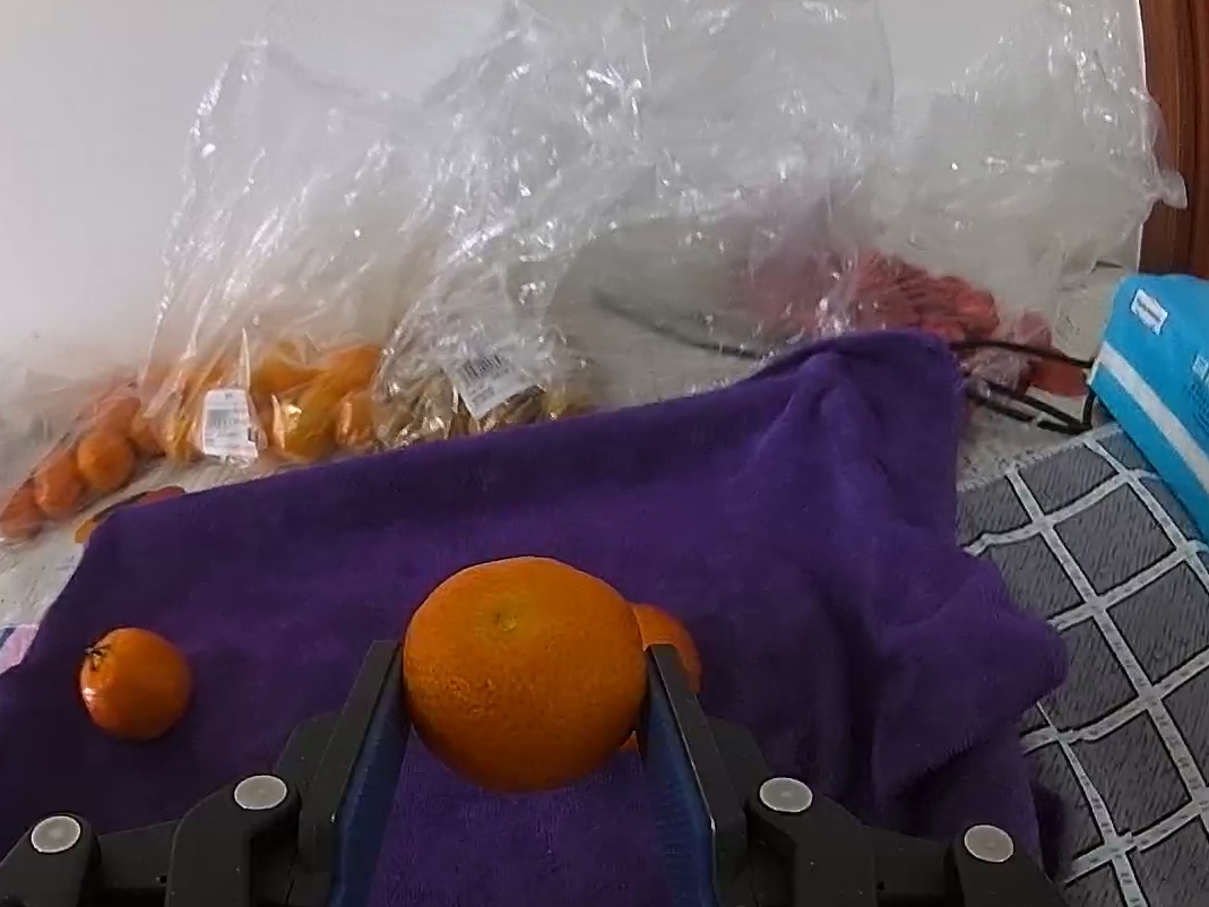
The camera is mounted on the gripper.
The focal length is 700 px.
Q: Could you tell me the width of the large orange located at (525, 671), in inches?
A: Close to 1.5 in.
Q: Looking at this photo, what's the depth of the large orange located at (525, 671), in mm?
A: About 99 mm from the camera.
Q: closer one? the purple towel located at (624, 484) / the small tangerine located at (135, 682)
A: The small tangerine is nearer.
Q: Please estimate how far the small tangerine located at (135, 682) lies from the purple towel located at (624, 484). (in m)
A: Best guess: 0.194 m.
